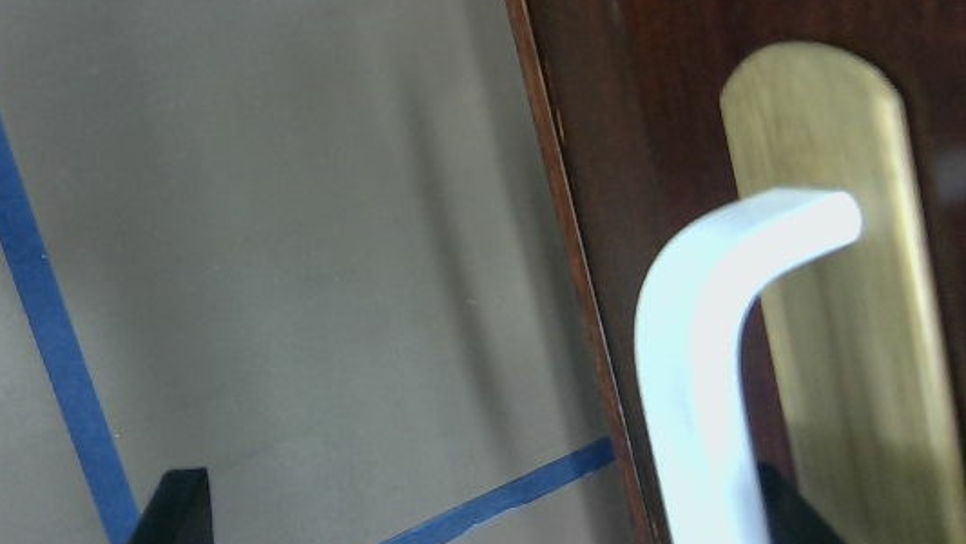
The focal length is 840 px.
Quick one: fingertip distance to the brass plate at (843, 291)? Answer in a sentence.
The gap from the gripper tips to the brass plate at (843, 291) is around 3.0 in.
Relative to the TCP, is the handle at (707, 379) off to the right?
Yes.
